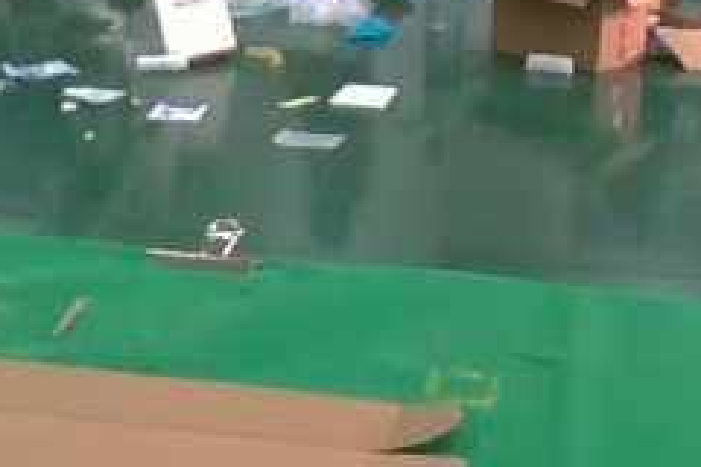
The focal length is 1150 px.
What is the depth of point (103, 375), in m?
0.611
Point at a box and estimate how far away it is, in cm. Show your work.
Pixel: (571, 7)
Edges: (494, 5), (648, 18)
Size in pixels = √((648 − 494)² + (18 − 5)²) = 155 px
Physical size ≈ 56.6 cm
Depth = focal length × physical size ÷ size in pixels = 1150 × 56.6 ÷ 155 = 419.9 cm
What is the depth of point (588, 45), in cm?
408.3
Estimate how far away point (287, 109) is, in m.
3.561
